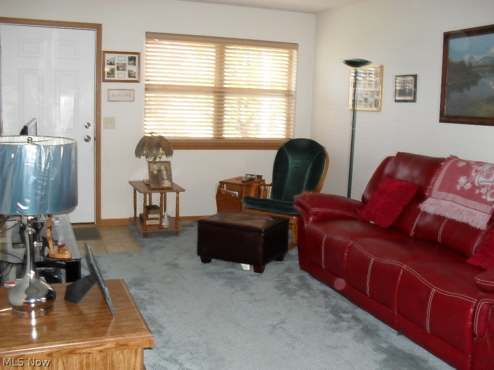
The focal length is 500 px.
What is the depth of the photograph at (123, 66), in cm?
522.9
